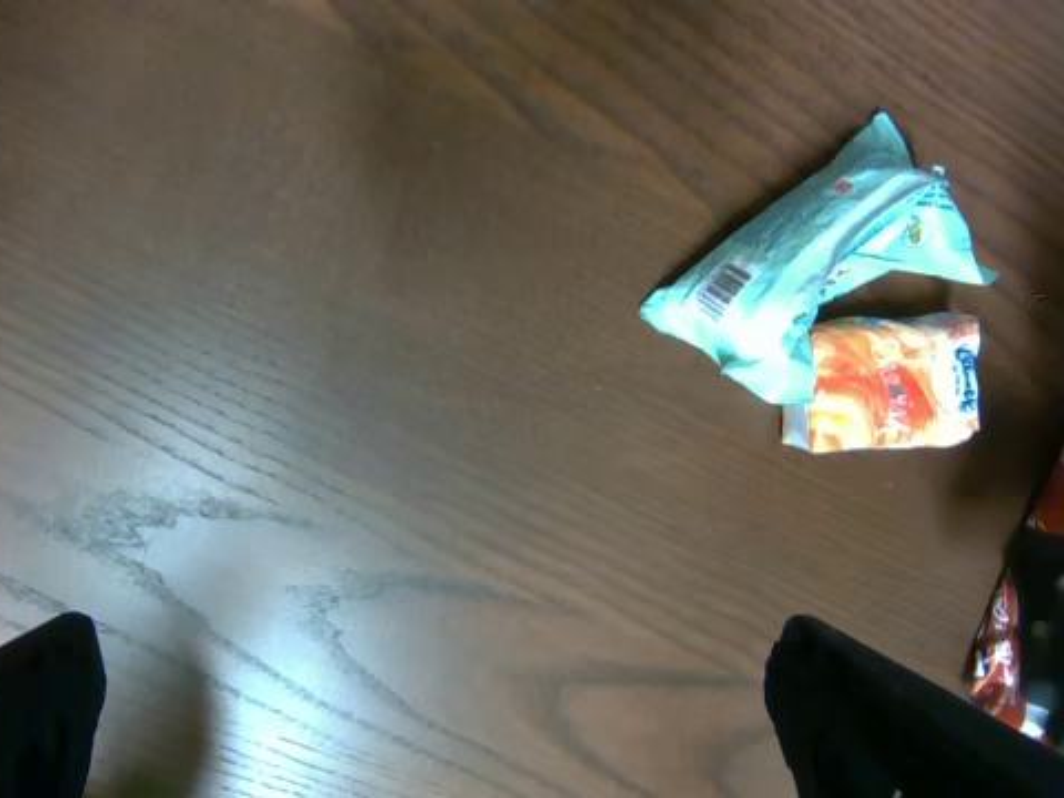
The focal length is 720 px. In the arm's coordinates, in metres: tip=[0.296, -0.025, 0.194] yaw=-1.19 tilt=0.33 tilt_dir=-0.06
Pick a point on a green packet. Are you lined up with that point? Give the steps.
Green packet: at (867, 222)
Where the gripper would land: (358, 406)
Offset right in the picture ≈ 0.183 m
Offset up in the picture ≈ 0.074 m
Picture right, in the arm's axes = (cos(yaw), sin(yaw)) = (cos(-1.19), sin(-1.19)) = (0.372, -0.928)
Picture up, in the arm's axes = (-sin(yaw), cos(yaw)) = (0.928, 0.372)
Move = offset right · picture right + offset up · picture up = 0.183 · (0.372, -0.928) + 0.074 · (0.928, 0.372) = (0.137, -0.142) m
Goal = tip + move = (0.296, -0.025) + (0.137, -0.142) = (0.433, -0.167) m
Length of the move = √(0.137² + (-0.142)²) = 0.197 m
Lined up (within 0.02 m)? 0.197 ≥ 0.02, so no
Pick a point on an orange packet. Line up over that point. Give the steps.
Orange packet: at (898, 366)
Where the gripper would land: (358, 406)
Offset right in the picture ≈ 0.217 m
Offset up in the picture ≈ 0.020 m
Picture right, in the arm's axes = (cos(yaw), sin(yaw)) = (cos(-1.19), sin(-1.19)) = (0.372, -0.928)
Picture up, in the arm's axes = (-sin(yaw), cos(yaw)) = (0.928, 0.372)
Move = offset right · picture right + offset up · picture up = 0.217 · (0.372, -0.928) + 0.020 · (0.928, 0.372) = (0.099, -0.194) m
Goal = tip + move = (0.296, -0.025) + (0.099, -0.194) = (0.395, -0.219) m
Length of the move = √(0.099² + (-0.194)²) = 0.218 m
Already lined up (within 0.02 m)? 0.218 ≥ 0.02, so no
